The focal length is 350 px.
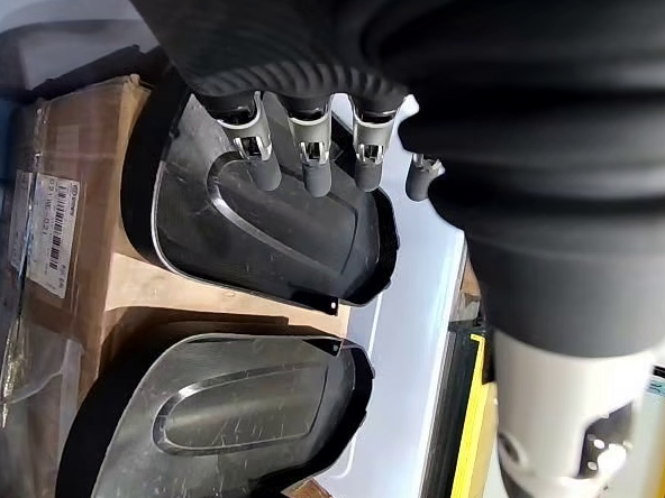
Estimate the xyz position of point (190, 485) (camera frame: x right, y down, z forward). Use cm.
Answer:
(-10.1, 16.8, 24.5)

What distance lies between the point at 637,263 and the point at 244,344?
257 mm

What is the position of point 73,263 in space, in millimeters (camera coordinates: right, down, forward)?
(-166, 9, 229)

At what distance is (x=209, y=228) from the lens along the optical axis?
0.813 feet

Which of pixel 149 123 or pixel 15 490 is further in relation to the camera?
pixel 15 490

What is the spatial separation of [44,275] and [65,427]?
0.105 metres

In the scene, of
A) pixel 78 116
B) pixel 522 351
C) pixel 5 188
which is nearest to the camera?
pixel 522 351

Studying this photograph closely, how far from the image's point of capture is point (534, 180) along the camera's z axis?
0.049 m

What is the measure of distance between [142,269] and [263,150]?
12.4 cm

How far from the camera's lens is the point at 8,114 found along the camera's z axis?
1.204 ft

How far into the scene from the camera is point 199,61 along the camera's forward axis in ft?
0.274

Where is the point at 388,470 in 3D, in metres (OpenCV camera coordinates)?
(0.062, 0.247, 0.381)

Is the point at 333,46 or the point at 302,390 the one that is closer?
the point at 333,46

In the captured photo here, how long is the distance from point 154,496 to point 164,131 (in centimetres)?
22.9

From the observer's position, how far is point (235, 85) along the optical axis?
93 mm

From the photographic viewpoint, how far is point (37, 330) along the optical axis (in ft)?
0.808

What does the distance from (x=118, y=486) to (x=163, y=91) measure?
0.766 feet

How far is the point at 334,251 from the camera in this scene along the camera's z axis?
35.9 centimetres

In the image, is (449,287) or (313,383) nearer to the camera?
(313,383)

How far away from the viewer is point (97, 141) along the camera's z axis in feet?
0.730

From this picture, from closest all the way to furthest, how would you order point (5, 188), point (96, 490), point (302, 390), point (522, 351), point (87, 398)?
point (522, 351), point (96, 490), point (87, 398), point (302, 390), point (5, 188)

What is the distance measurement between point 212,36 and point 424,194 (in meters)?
0.120

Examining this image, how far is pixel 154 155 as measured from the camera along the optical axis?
0.183m
